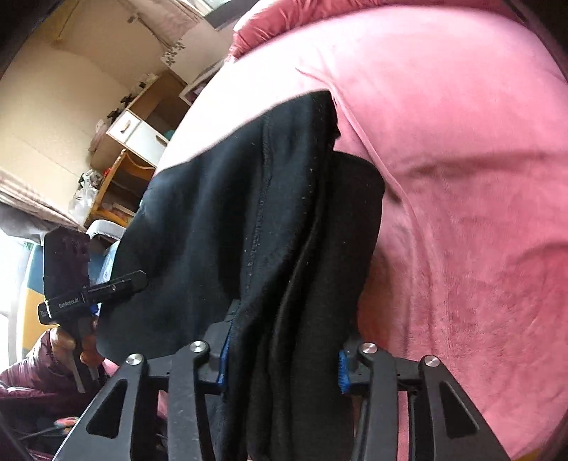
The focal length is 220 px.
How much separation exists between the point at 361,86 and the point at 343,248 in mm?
238

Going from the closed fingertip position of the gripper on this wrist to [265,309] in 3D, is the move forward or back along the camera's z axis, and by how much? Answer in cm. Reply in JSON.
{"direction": "back", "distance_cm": 3.9}

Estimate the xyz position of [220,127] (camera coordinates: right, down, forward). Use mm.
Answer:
(-112, -225, 354)

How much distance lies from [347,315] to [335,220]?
1.68 inches

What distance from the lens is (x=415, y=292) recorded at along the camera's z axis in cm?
11.7

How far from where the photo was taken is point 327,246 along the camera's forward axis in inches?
3.73

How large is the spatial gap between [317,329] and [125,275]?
208mm

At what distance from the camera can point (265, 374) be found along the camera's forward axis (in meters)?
0.08

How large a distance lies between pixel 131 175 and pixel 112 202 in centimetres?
24.5

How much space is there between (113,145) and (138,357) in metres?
1.69

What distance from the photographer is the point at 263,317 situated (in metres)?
0.09

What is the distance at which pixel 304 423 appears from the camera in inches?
2.71

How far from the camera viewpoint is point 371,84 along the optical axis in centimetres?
19.6

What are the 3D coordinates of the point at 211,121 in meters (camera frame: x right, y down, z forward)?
(-0.150, -0.272, 0.402)

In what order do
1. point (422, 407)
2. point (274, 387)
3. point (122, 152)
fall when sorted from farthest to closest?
point (122, 152) → point (274, 387) → point (422, 407)

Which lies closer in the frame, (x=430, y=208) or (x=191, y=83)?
(x=430, y=208)

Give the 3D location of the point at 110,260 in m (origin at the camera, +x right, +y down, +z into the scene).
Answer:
(-0.904, 0.072, 0.899)

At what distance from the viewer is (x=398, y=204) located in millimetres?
138

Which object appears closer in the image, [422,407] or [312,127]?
[422,407]

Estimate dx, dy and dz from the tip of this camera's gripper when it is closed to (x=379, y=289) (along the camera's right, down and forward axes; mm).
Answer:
(63, -9, 2)

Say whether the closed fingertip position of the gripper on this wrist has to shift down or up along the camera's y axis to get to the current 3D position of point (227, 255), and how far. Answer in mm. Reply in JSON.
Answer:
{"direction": "up", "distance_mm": 30}

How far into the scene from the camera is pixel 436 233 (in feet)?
0.39

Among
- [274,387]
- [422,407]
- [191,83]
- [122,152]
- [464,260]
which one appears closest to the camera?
[422,407]

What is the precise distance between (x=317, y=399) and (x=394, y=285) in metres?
0.09

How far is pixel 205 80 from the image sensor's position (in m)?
1.30

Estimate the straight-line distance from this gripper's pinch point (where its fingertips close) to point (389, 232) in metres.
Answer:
0.09

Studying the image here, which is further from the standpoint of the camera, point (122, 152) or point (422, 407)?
point (122, 152)
